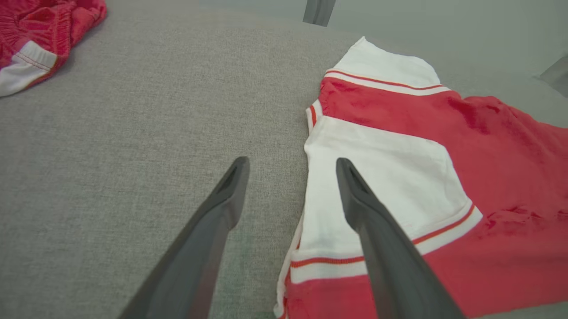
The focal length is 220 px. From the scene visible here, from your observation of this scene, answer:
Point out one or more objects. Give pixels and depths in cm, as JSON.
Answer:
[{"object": "white sleeve", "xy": [377, 177], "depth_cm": 17.1}]

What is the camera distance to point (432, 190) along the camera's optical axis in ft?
0.56

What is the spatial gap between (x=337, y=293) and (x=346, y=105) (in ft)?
0.52

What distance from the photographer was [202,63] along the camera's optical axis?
0.23 meters

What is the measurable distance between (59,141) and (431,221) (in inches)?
11.12

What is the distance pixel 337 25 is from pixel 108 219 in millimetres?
713

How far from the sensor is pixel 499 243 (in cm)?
15.5

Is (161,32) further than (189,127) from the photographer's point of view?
Yes

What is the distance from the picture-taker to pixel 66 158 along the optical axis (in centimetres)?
14.8

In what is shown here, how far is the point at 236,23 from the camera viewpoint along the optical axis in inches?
11.55

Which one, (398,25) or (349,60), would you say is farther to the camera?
(398,25)

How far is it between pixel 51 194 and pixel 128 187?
0.155ft

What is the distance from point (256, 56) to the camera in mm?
249

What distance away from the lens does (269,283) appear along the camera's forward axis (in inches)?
5.25

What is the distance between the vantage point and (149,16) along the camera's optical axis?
0.888 feet

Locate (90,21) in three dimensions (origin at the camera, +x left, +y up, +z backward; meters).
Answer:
(0.209, 0.142, -0.223)

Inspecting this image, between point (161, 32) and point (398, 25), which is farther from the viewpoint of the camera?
point (398, 25)

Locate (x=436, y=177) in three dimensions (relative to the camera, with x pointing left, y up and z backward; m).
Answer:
(-0.124, -0.021, -0.173)
